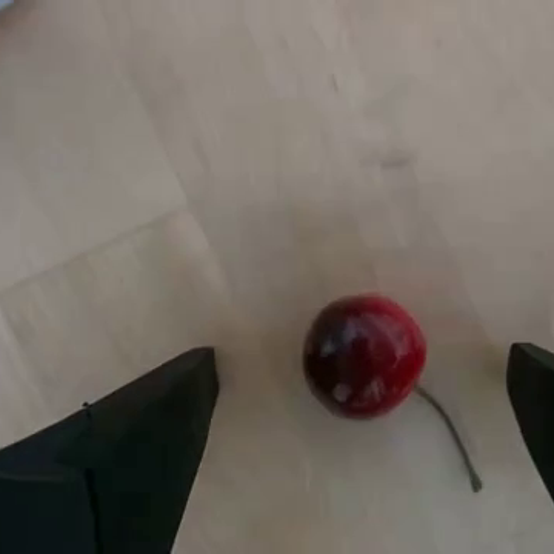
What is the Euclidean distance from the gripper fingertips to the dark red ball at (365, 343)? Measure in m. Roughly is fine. The gap is 0.02 metres.
